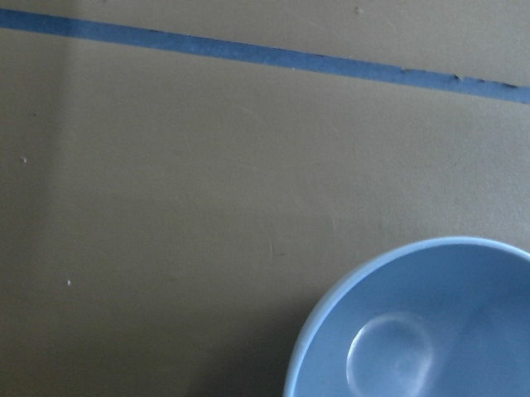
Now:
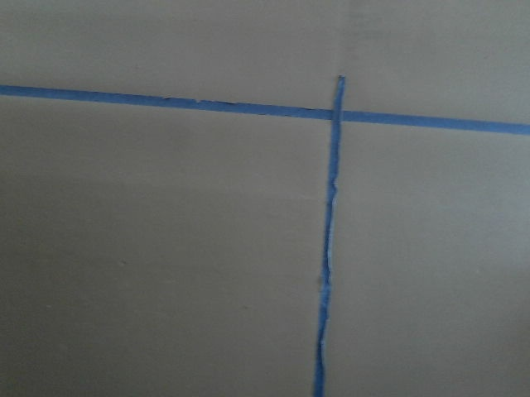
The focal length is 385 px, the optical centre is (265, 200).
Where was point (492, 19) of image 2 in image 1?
out of view
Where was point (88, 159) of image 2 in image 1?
[260, 170]
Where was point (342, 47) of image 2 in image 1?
out of view
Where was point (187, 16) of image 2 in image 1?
out of view
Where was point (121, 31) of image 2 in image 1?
out of view
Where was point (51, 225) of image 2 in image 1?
[184, 297]
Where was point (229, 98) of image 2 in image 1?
[508, 77]
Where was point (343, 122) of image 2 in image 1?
out of view
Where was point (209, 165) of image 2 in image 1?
[479, 190]
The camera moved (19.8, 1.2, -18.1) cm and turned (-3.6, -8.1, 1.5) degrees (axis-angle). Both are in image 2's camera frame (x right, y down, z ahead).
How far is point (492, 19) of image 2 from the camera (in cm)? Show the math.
Same point in image 1: out of view, so can't triangulate
Depth ≈ 35.9 cm
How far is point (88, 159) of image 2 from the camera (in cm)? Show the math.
Same point in image 1: (260, 170)
Lens distortion: small
With the camera's turn undone = (260, 170) rotated by (3.6, 8.1, -1.5) degrees = (314, 145)
Shift in x = 314 - 88 = 226 px
Pixels from centre = 314 - 265 = 49 px
Depth = (focal length * move right - pixels from centre * move ahead) / shift = (385 * 19.8 - 49 * (-18.1)) / 226 = (7623 - (-886.9)) / 226 = 8509.9 / 226 = 37.7 cm
